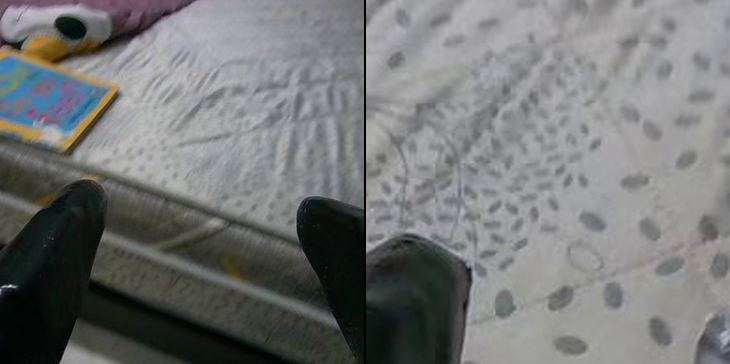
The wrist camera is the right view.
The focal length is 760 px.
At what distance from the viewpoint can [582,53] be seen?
10.86 inches

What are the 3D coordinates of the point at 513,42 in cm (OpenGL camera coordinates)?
(-1.2, 5.0, -28.5)

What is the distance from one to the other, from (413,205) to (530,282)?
0.157 feet

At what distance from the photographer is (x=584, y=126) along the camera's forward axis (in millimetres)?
252

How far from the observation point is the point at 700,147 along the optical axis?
0.784ft

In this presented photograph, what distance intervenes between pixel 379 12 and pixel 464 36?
0.127 feet

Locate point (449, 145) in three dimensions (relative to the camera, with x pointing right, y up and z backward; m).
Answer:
(-0.031, 0.012, -0.254)

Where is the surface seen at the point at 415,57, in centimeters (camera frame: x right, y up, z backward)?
(-4.7, 4.4, -28.6)

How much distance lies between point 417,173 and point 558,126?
0.155 ft

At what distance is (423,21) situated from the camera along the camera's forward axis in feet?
0.983

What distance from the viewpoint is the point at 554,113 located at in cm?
25.7

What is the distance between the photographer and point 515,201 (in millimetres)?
235

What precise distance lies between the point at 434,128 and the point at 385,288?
18.1 cm

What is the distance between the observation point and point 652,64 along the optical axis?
267mm

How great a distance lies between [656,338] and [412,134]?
0.111 metres

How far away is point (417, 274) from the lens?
8.9 centimetres

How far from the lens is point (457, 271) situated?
0.099 metres

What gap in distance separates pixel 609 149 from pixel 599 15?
68 millimetres
